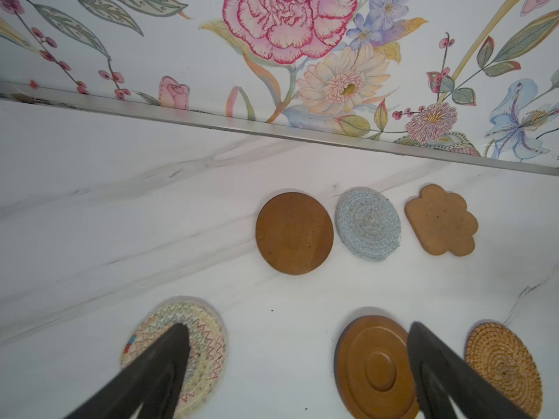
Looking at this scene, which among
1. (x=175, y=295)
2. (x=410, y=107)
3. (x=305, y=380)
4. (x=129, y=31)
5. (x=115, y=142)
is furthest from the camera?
(x=410, y=107)

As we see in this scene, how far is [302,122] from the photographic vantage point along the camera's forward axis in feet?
1.363

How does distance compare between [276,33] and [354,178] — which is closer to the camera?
[276,33]

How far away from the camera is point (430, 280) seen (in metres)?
0.323

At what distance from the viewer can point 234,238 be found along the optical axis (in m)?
0.318

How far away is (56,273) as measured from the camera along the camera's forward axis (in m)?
0.284

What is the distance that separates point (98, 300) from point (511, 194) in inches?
25.72

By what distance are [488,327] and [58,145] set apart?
63.0cm

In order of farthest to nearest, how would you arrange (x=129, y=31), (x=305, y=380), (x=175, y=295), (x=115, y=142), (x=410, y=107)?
(x=410, y=107), (x=115, y=142), (x=129, y=31), (x=175, y=295), (x=305, y=380)

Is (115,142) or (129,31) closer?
(129,31)

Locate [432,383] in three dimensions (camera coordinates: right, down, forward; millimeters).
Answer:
(54, 57, 79)

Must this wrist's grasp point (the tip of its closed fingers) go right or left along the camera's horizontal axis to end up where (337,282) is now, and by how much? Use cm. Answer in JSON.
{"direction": "right", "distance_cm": 6.9}

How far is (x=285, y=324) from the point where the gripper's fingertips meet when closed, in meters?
0.205

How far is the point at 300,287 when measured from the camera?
0.990 feet

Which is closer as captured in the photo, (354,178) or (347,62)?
(347,62)

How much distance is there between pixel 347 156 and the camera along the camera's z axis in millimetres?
391

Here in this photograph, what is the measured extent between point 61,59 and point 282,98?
12.29 inches

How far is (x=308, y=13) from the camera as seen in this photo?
0.276 meters

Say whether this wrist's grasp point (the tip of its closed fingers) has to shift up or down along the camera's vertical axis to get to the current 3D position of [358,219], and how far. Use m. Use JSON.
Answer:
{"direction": "up", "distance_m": 0.035}

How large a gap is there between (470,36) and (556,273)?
38.0 centimetres

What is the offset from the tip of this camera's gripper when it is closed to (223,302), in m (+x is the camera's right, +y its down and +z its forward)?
(-0.073, 0.055, 0.192)

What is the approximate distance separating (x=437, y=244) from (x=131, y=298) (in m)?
0.411

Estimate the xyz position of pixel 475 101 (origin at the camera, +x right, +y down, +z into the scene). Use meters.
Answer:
(0.326, -0.168, 0.361)

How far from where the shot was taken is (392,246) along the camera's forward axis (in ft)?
1.085

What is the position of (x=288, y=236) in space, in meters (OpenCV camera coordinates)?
(0.013, 0.034, 0.314)

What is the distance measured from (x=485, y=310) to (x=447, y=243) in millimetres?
98

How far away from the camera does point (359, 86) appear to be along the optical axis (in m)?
0.352
